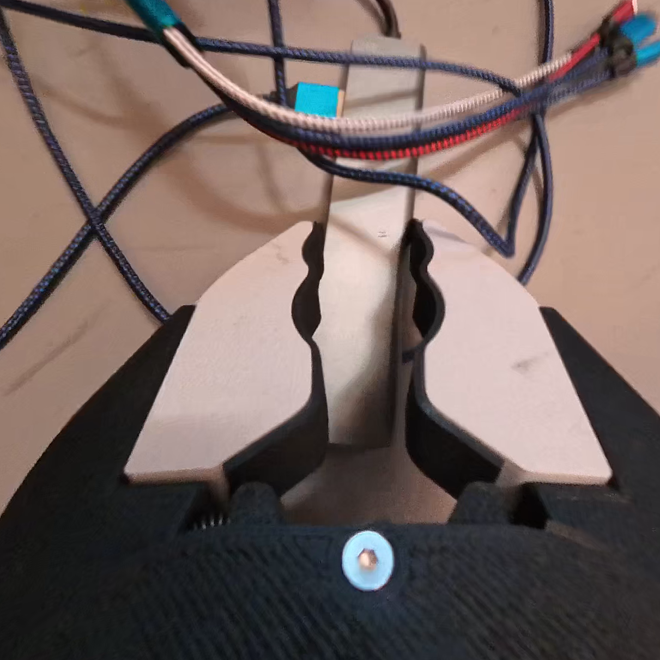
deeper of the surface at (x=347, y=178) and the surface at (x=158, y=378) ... The surface at (x=347, y=178).
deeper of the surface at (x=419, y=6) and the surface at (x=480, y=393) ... The surface at (x=419, y=6).
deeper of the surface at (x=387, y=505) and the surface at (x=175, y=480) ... The surface at (x=387, y=505).
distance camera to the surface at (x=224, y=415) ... 76 mm.
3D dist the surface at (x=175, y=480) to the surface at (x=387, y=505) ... 98 mm.
